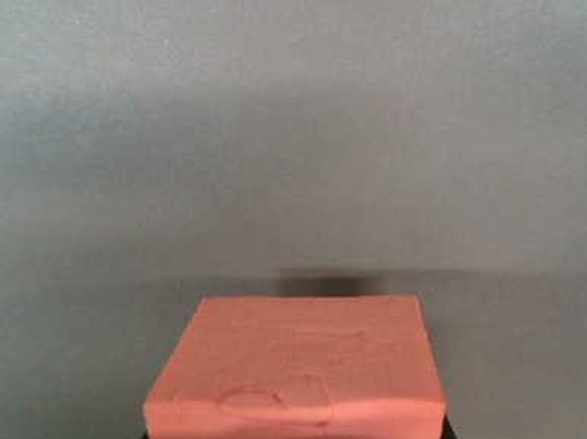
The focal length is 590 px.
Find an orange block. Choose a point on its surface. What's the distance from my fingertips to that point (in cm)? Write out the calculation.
Where the fingertips would meet: at (305, 410), depth ≈ 16.4 cm
Orange block: at (295, 410), depth ≈ 12.2 cm
Ahead = object depth - fingertip depth = 12.2 - 16.4 = -4.2 cm
Right of the fingertips ≈ 0.1 cm
Down from the fingertips ≈ -1.5 cm
Total distance = √(ahead² + right² + down²) = √((-4.2)² + 0.1² + (-1.5)²) = 4.5 cm
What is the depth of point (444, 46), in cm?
18.3
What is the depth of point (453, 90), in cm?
18.5
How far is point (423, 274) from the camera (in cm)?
20.0
